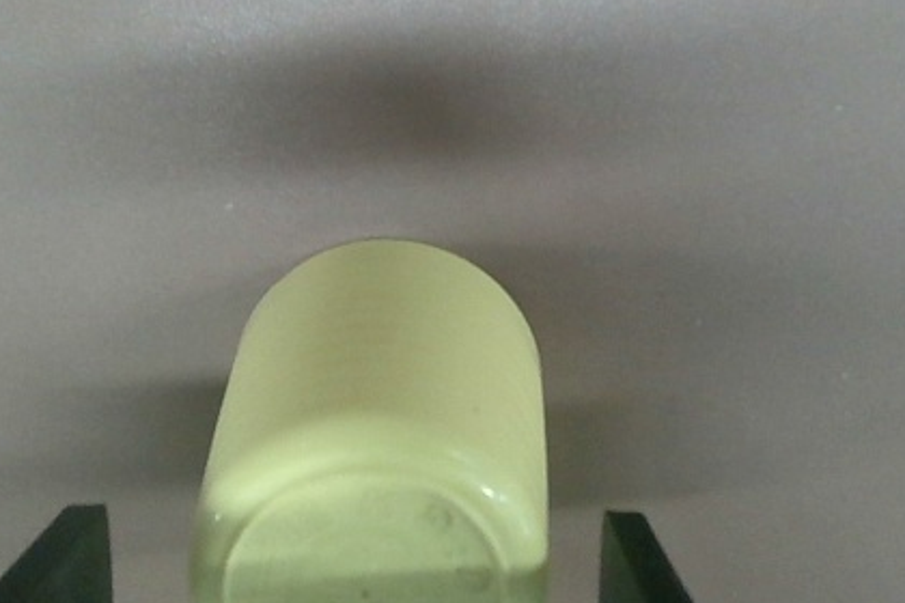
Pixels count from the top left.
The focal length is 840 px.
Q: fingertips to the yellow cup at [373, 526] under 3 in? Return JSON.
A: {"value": true}
